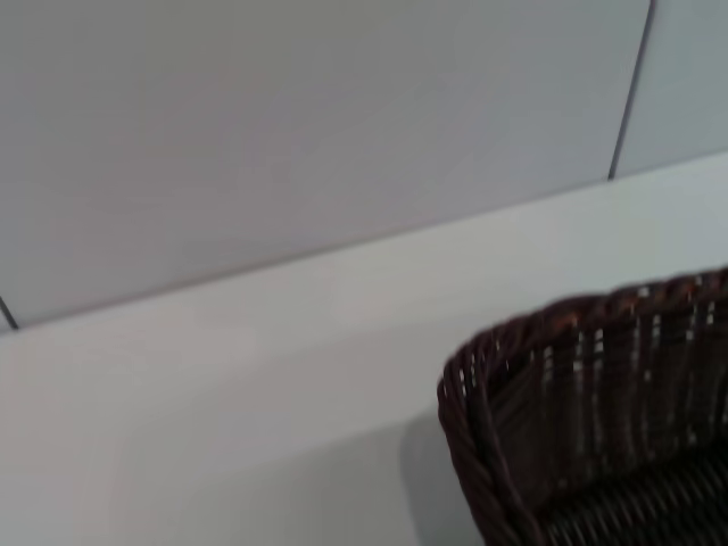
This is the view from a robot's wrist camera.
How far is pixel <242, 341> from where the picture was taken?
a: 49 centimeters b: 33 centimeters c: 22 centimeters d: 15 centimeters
a

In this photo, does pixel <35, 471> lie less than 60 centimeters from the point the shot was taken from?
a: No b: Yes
b

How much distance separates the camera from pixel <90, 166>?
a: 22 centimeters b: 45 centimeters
b

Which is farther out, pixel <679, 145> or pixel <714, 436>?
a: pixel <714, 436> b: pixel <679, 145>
b

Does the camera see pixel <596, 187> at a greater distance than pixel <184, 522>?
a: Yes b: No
a

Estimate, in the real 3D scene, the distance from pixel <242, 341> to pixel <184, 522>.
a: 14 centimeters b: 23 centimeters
a

